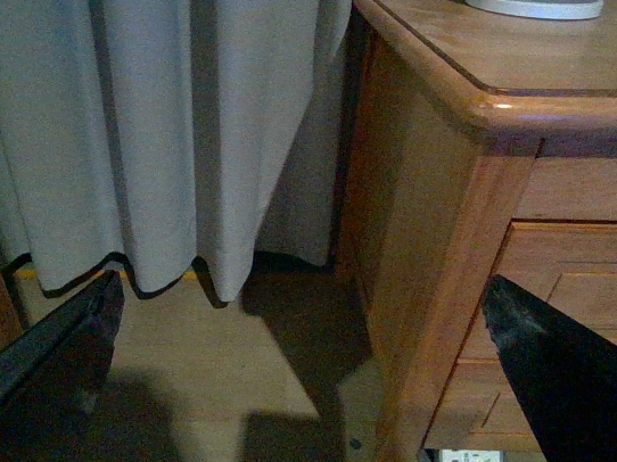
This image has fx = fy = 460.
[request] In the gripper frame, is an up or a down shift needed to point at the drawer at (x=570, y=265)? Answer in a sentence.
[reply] Move the gripper down.
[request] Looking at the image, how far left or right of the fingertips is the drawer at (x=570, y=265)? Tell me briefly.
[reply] Probably 8.7 inches to the right.
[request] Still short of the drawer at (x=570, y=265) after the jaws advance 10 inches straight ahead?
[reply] no
